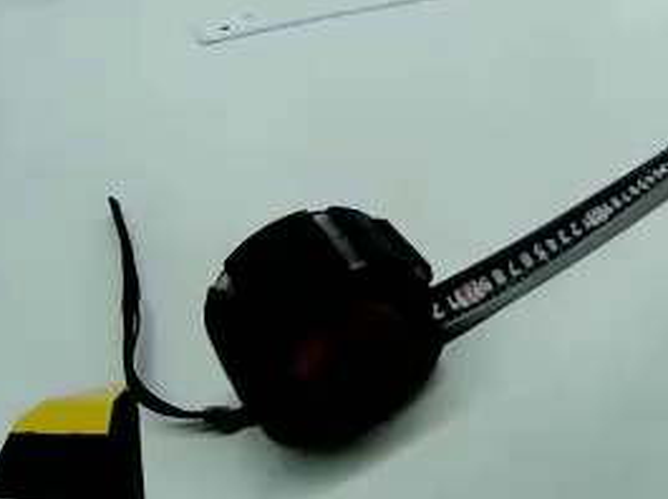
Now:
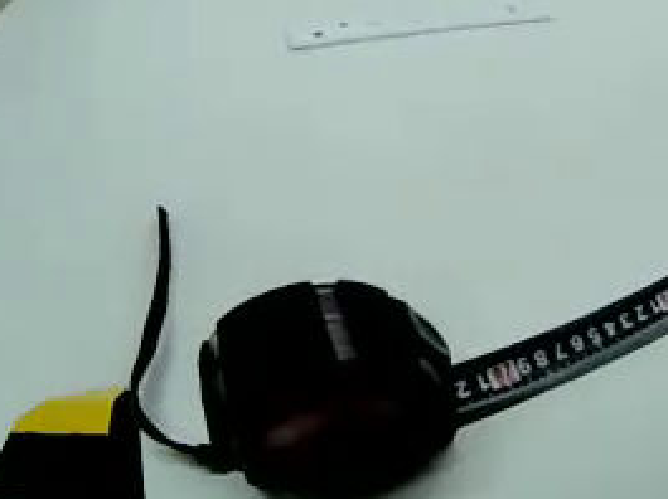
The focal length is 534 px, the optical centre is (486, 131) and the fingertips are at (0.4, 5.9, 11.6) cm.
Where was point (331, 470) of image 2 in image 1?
[340, 397]
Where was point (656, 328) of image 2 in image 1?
[591, 241]
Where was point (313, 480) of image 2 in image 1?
[324, 412]
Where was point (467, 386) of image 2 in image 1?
[440, 308]
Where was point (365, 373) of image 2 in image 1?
[372, 282]
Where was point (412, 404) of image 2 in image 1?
[408, 315]
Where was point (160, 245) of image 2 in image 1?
[118, 235]
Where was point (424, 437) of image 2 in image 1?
[422, 354]
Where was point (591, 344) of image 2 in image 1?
[538, 259]
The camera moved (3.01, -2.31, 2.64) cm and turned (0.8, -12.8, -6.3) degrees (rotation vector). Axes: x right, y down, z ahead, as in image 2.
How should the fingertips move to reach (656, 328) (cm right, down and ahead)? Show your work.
Match in image 1: (591, 241)
Lens distortion: too large to triangulate
Depth by eye ~ 24.4 cm
Right of the camera ~ 8.5 cm
Down from the camera ~ 9.9 cm
Offset = (right, down, depth) - fingertips = (8.5, 9.9, 24.4) - (0.4, 5.9, 11.6) = (8.1, 4.0, 12.8) cm
Would the fingertips close on that exact spot? no
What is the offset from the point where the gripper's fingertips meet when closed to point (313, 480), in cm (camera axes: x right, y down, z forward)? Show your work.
Match in image 1: (324, 412)
Lens distortion: too large to triangulate
Depth by eye ~ 15.3 cm
Right of the camera ~ -6.1 cm
Down from the camera ~ 12.4 cm
Offset = (right, down, depth) - fingertips = (-6.1, 12.4, 15.3) - (0.4, 5.9, 11.6) = (-6.5, 6.5, 3.7) cm
Would the fingertips close on that exact spot? no
